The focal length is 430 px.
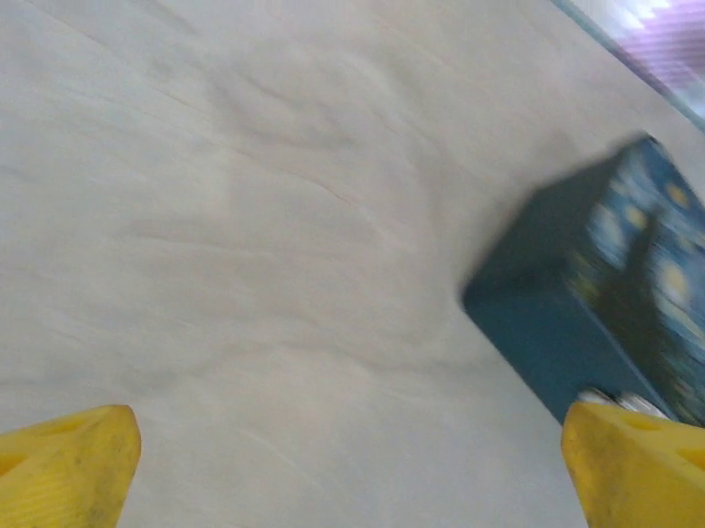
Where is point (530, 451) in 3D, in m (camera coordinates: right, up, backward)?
(0.106, -0.108, -0.248)

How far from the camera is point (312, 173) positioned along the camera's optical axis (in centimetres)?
22.6

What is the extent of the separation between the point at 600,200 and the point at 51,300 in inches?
9.57

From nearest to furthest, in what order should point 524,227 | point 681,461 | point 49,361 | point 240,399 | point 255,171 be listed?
1. point 681,461
2. point 49,361
3. point 240,399
4. point 255,171
5. point 524,227

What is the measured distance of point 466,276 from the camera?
0.256 m

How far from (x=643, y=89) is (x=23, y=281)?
0.506m

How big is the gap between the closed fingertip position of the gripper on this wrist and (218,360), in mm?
108

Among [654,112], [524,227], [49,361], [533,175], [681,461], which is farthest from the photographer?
[654,112]

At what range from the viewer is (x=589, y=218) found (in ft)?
0.659

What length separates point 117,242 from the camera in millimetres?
178

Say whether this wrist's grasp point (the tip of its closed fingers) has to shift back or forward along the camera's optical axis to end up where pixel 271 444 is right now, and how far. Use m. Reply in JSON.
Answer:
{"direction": "forward", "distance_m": 0.094}

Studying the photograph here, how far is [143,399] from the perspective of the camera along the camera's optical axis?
169 millimetres

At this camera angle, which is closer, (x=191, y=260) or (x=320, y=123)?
(x=191, y=260)

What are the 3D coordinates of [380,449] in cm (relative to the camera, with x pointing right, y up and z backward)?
(1.7, -8.9, -20.8)

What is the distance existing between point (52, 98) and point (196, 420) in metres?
0.148

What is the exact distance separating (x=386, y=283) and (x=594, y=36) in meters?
0.359

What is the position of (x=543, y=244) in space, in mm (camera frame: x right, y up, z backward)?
(98, 10, -214)

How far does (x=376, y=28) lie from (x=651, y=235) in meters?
0.199

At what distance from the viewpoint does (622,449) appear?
2.95 inches

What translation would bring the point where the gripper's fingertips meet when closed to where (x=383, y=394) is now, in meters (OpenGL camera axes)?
(0.018, -0.029, -0.123)

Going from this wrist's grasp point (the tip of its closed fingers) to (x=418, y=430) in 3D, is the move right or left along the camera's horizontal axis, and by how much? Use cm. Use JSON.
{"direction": "right", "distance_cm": 3.6}

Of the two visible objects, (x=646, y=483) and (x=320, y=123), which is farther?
(x=320, y=123)

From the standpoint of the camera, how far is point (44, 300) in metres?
0.162

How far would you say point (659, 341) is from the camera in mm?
200

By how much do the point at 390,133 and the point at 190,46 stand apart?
0.383 feet

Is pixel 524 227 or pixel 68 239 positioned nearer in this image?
pixel 68 239

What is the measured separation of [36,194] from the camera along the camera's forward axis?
169 mm
